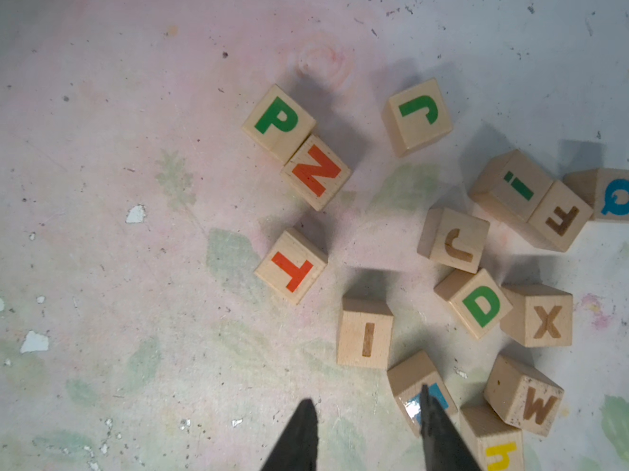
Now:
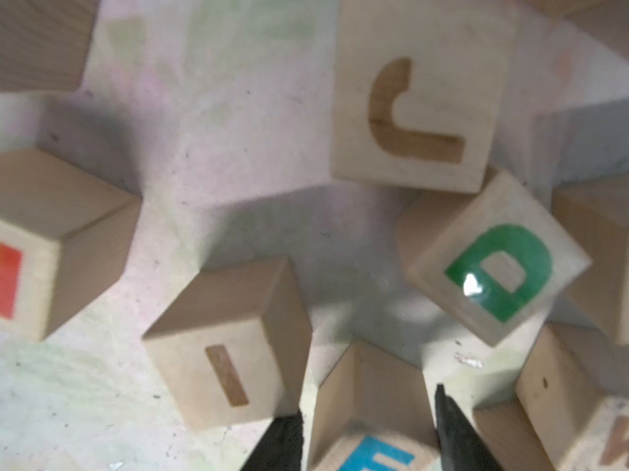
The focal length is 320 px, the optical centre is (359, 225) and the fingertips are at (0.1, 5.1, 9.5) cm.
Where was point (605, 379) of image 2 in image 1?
[523, 369]
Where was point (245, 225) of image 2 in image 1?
[368, 278]
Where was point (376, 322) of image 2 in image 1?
[417, 340]
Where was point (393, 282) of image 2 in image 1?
[428, 318]
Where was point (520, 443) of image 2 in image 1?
[486, 420]
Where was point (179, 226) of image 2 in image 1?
[338, 273]
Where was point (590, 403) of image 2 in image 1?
[517, 380]
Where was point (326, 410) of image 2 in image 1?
[394, 378]
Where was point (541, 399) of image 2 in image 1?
[496, 391]
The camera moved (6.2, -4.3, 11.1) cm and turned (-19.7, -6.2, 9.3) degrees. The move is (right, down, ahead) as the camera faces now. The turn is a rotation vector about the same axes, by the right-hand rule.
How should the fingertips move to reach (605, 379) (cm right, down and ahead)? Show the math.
Same point in image 1: (523, 369)
Lens distortion: small, but non-square pixels can throw off triangulation
Estimated depth ≈ 8.8 cm
Right of the camera ≈ 6.7 cm
Down from the camera ≈ 3.9 cm
From the fingertips = (right, down, depth) - fingertips = (6.7, 3.9, 8.8) - (0.1, 5.1, 9.5) = (6.6, -1.2, -0.7) cm
Between the fingers? no
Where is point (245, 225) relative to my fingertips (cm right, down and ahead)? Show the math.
Same point in image 1: (368, 278)
Lens distortion: small
Without the rotation = (368, 278) rotated by (19.7, 6.2, -9.3) degrees = (403, 162)
Disparity in x = 403 - 245 = 158 px
Pixels from centre = 403 - 359 = 44 px
Depth = (focal length × move right - pixels from centre × move ahead) / disparity = (320 × 6.2 - 44 × 11.1) / 158 = (1984 - 488.4) / 158 = 1495.6 / 158 = 9.5 cm
Right of the camera = (x - centre x) × depth / focal length = (245 - 359) × 9.5 / 320 = -3.4 cm
Down from the camera = (y - centre y) × depth / focal length = (225 - 225) × 9.5 / 320 = 0.0 cm
From the fingertips = (right, down, depth) - fingertips = (-3.4, 0.0, 9.5) - (0.1, 5.1, 9.5) = (-3.5, -5.1, 0.0) cm
Between the fingers? no
